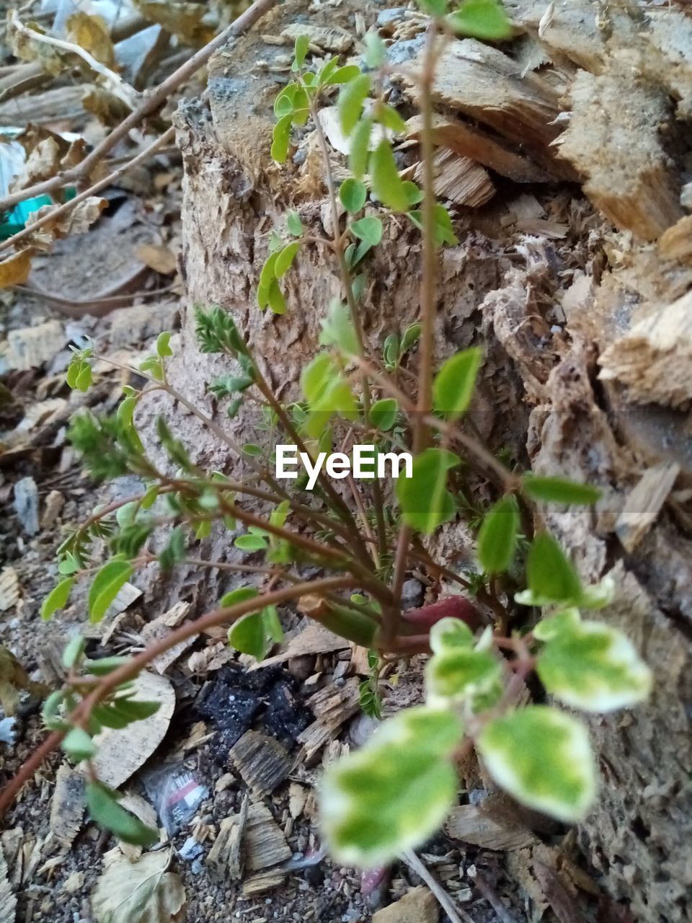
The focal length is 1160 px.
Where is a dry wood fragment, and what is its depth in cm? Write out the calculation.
Pixel: (623, 150)
Edge pixels: (599, 76), (652, 238)
Size in pixels = √((652 - 599)² + (238 - 76)²) = 170 px
Physical size ≈ 4.3 cm
Depth = focal length · physical size / size in pixels = 1160 · 4.3 / 170 = 29.3 cm
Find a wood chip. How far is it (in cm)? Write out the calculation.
Pixel: (480, 148)
Edge pixels: (409, 119), (550, 180)
Size in pixels = √((550 - 409)² + (180 - 119)²) = 154 px
Physical size ≈ 4.3 cm
Depth = focal length · physical size / size in pixels = 1160 · 4.3 / 154 = 32.4 cm
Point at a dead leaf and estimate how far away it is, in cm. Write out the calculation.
Pixel: (138, 735)
Edge pixels: (104, 784), (167, 679)
Size in pixels = √((167 - 104)² + (784 - 679)²) = 122 px
Physical size ≈ 3.6 cm
Depth = focal length · physical size / size in pixels = 1160 · 3.6 / 122 = 34.2 cm
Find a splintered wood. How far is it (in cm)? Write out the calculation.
Pixel: (329, 716)
Edge pixels: (300, 758), (353, 676)
Size in pixels = √((353 - 300)² + (758 - 676)²) = 98 px
Physical size ≈ 2.8 cm
Depth = focal length · physical size / size in pixels = 1160 · 2.8 / 98 = 33.1 cm
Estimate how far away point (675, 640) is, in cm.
24.2
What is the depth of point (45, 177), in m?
0.417
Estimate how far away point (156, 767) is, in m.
0.341
